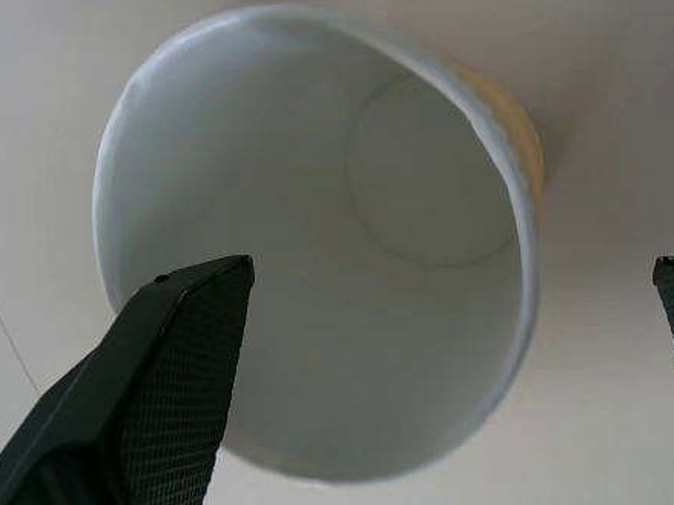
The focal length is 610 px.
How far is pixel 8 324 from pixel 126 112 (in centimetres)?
21.3

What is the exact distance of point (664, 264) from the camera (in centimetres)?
9.7

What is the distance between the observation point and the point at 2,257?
0.857 ft

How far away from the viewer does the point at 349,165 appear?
0.171 m

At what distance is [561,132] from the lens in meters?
0.149

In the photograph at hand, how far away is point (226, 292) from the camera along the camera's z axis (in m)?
0.091

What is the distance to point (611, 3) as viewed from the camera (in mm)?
137

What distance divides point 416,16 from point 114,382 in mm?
128

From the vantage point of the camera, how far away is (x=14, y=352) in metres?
0.278

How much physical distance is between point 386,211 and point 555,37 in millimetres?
64

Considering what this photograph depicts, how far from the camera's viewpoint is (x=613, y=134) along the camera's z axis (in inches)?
5.67

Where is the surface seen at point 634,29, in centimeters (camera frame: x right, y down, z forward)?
(7.1, -5.3, 13.6)

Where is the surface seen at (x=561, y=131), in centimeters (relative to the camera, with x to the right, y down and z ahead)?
(5.7, -3.1, 14.9)

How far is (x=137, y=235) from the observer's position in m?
0.106

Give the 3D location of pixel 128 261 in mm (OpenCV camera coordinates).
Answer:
(-35, 2, 106)

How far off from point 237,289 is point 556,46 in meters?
0.103
